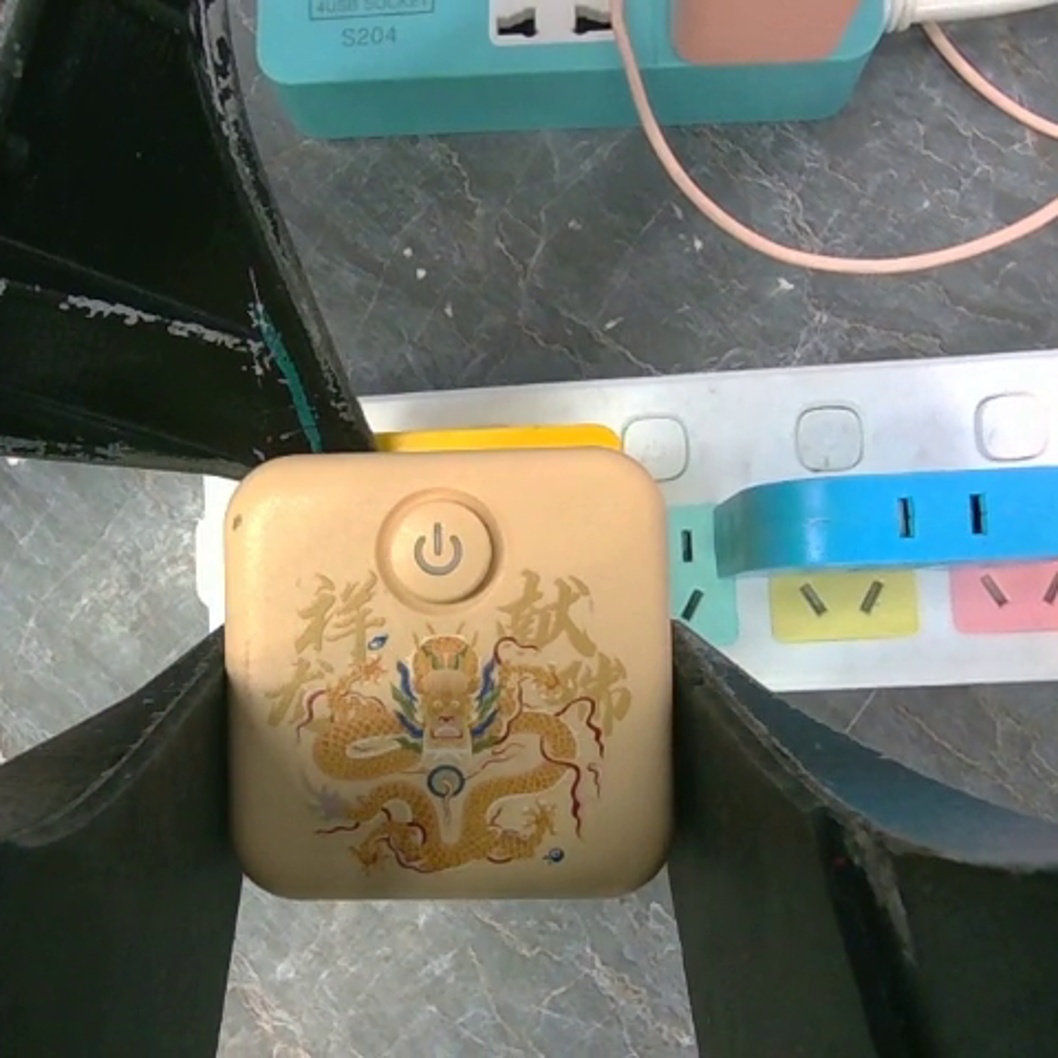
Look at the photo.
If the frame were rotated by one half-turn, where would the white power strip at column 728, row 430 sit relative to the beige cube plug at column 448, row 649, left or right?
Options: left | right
left
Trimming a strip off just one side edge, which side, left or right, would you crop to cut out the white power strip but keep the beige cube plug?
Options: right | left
right
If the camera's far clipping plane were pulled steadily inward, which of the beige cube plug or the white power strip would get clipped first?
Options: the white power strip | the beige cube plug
the white power strip
